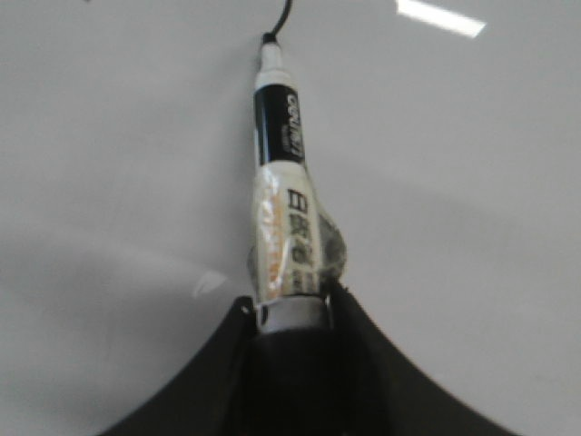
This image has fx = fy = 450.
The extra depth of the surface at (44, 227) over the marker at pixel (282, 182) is 7.0 centimeters.
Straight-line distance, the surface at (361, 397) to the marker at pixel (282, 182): 6.2 centimeters.
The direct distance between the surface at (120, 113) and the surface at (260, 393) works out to 14.4 centimeters.
